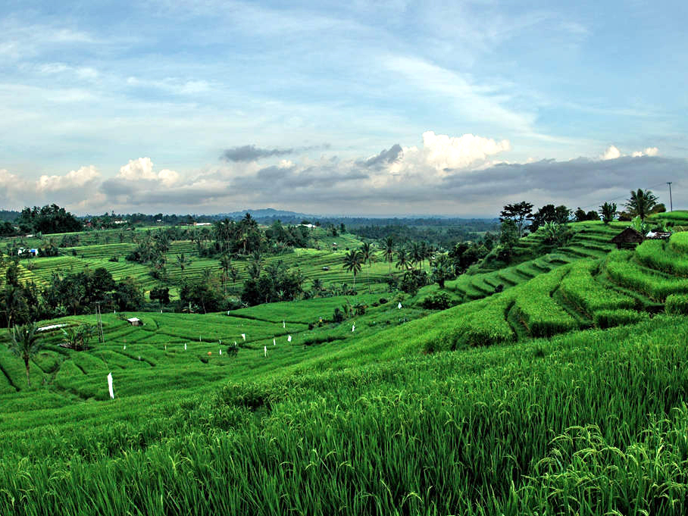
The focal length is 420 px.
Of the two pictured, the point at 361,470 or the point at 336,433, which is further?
the point at 336,433

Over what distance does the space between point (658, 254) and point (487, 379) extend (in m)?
19.5

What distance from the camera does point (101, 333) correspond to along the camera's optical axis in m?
56.4

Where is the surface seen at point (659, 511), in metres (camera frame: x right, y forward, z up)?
(1.71, 2.29, -1.38)

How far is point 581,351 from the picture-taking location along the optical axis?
7.39 m

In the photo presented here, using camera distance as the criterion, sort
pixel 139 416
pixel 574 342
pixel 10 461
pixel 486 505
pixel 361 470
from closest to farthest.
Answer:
1. pixel 486 505
2. pixel 361 470
3. pixel 10 461
4. pixel 574 342
5. pixel 139 416

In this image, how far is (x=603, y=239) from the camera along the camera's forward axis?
4732 cm

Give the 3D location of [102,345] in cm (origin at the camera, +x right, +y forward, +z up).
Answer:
(-2961, 5205, -1082)

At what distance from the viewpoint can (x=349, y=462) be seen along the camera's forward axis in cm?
295

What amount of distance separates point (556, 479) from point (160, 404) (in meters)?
17.6

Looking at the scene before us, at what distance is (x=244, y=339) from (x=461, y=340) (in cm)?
4084

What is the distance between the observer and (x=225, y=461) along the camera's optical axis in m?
3.38

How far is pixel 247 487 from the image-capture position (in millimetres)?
2871

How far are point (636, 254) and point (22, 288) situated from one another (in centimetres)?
8633

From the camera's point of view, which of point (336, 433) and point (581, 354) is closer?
point (336, 433)

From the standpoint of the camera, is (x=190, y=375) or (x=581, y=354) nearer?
(x=581, y=354)

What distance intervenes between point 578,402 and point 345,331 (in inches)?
1531

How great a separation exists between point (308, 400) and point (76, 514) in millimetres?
3960

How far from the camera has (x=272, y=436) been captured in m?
3.78

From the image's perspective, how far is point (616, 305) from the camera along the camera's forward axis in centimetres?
1565

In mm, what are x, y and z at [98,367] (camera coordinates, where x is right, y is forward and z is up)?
(-24853, 42881, -11063)

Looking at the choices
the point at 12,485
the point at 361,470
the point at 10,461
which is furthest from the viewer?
the point at 10,461

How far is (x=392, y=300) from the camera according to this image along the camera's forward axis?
61826 millimetres
